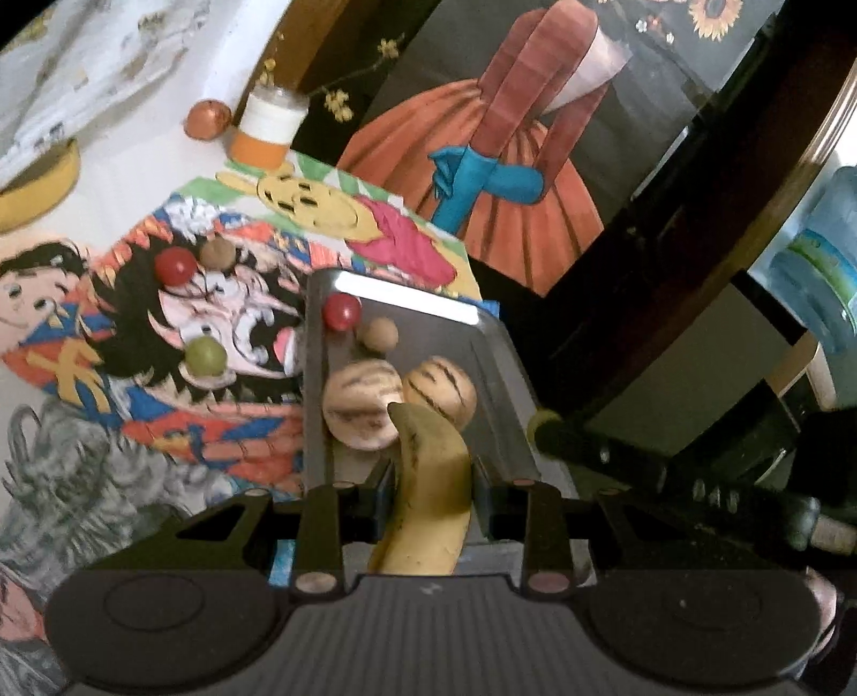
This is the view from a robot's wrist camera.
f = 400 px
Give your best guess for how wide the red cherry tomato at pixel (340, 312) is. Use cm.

3.0 centimeters

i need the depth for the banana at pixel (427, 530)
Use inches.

4.4 inches

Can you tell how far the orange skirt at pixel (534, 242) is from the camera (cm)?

87.3 centimeters

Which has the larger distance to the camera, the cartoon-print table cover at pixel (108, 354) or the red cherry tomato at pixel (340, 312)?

The red cherry tomato

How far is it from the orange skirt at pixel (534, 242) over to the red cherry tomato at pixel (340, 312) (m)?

0.702 meters

